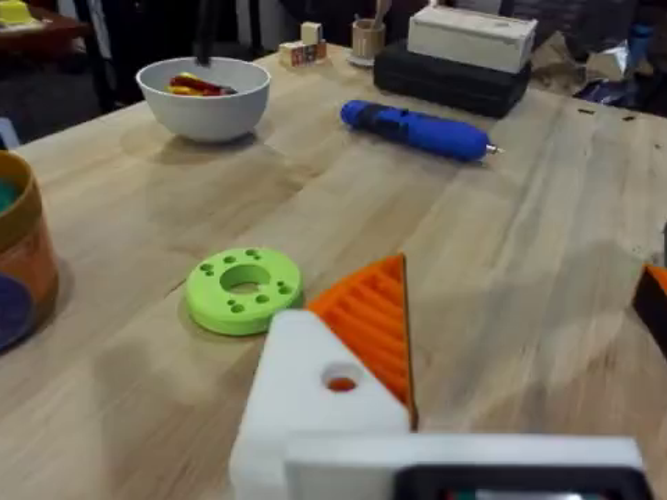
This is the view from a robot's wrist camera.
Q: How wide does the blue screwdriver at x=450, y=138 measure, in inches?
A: Roughly 1.7 inches.
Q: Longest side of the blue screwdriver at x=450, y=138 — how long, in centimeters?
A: My estimate is 22.0 centimeters.
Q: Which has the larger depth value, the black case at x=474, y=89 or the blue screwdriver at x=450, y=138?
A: The black case is the more distant one.
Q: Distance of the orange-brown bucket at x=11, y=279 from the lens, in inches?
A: It's roughly 12.6 inches from the lens.
